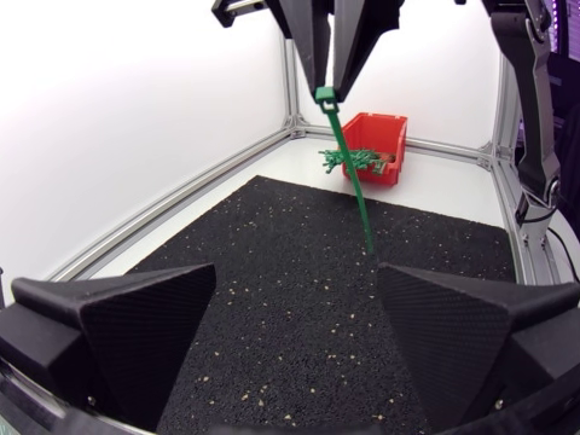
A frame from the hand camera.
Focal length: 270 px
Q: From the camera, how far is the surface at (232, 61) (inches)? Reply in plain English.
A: 25.9 inches.
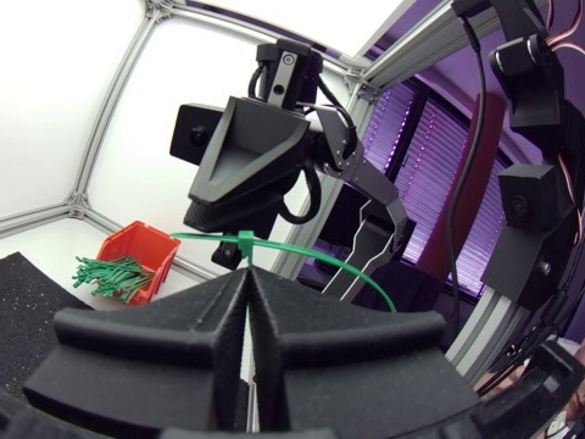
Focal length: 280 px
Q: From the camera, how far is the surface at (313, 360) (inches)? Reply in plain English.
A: 1.6 inches.
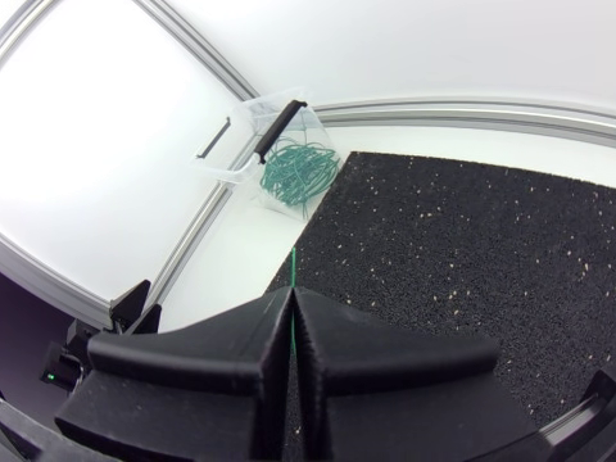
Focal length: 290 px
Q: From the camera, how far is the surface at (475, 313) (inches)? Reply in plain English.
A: 10.6 inches.
